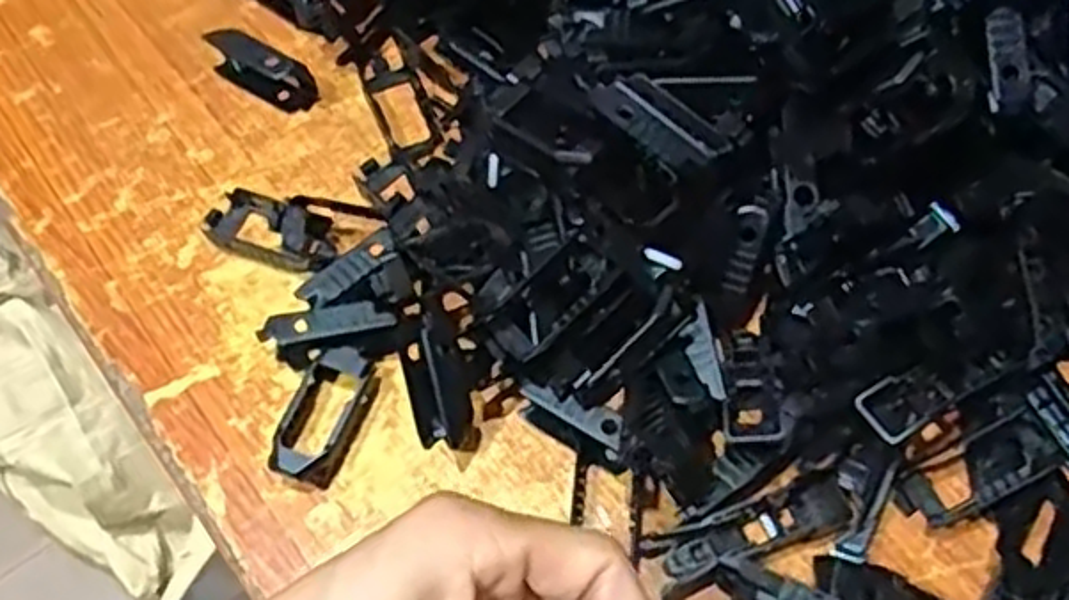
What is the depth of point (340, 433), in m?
0.34
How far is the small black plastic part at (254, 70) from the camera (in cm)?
41.8
